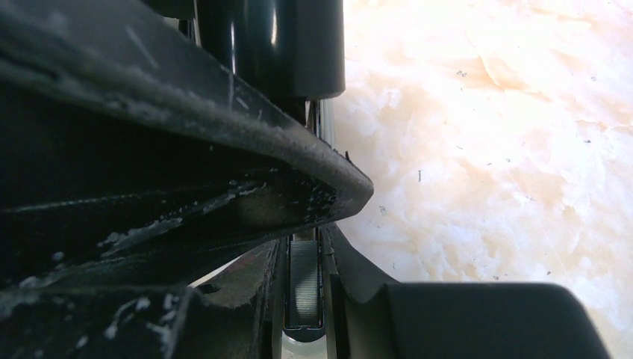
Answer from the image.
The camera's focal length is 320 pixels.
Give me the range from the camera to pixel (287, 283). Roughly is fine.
approx. 12 cm

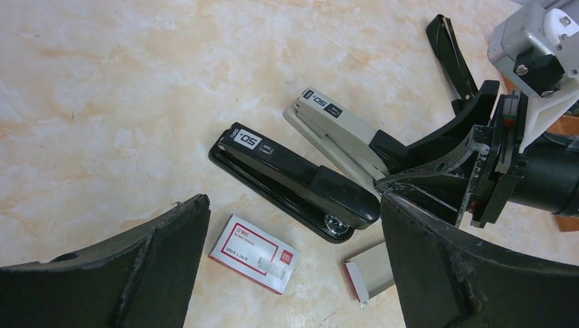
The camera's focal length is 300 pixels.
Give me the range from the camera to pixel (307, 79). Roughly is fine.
approx. 34 cm

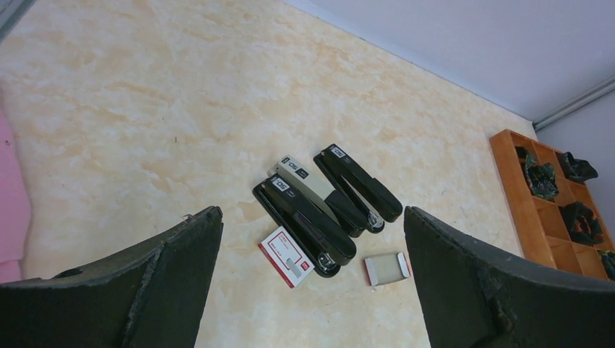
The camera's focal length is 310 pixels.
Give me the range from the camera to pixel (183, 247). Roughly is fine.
approx. 10 cm

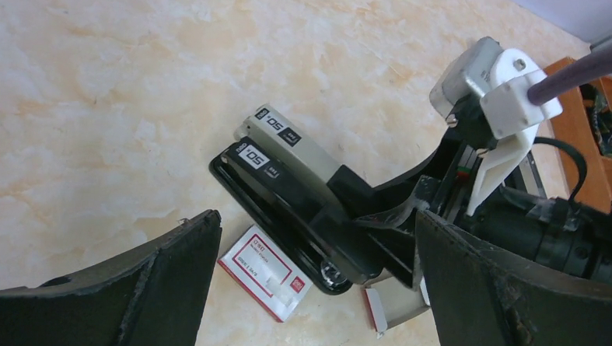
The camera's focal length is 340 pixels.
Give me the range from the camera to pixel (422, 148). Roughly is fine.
approx. 39 cm

